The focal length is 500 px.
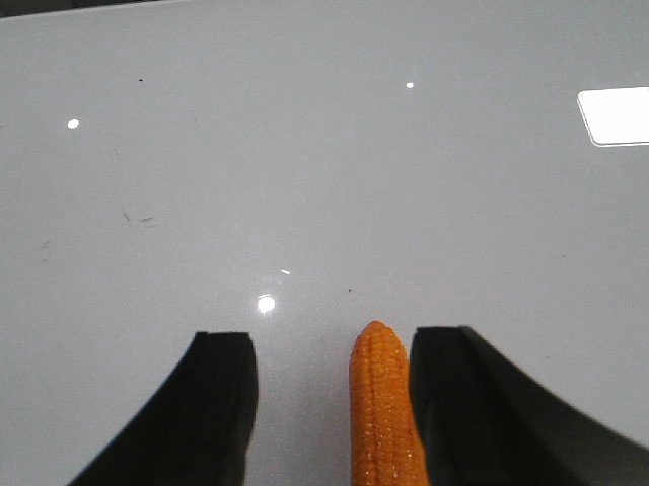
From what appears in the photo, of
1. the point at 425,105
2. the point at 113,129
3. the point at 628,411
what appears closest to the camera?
the point at 628,411

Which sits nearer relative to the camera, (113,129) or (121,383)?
(121,383)

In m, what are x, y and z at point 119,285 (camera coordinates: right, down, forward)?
(-0.166, 0.044, 0.412)

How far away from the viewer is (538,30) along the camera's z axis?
55.0cm

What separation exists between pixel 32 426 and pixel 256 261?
19.2cm

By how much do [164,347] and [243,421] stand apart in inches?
11.75

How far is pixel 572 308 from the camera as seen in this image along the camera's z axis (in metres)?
0.35

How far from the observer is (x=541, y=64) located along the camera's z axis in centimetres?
51.6

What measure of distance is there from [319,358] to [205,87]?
352mm

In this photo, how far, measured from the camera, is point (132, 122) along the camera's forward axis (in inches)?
21.29

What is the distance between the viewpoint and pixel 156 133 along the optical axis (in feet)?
1.72

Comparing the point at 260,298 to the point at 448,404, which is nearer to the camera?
the point at 448,404

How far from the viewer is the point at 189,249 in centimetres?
42.6

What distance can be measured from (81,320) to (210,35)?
393 mm

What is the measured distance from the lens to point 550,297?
36.0cm

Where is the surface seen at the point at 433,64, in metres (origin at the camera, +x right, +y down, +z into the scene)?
(0.121, -0.179, 0.538)

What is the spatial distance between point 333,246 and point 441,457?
324 millimetres

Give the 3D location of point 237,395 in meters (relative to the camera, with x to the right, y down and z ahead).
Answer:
(-0.015, 0.030, 0.091)

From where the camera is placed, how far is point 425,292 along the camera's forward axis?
374mm

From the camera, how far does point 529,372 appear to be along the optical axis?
0.33 meters

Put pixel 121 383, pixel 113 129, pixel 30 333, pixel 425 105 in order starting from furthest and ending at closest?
pixel 113 129 → pixel 425 105 → pixel 30 333 → pixel 121 383
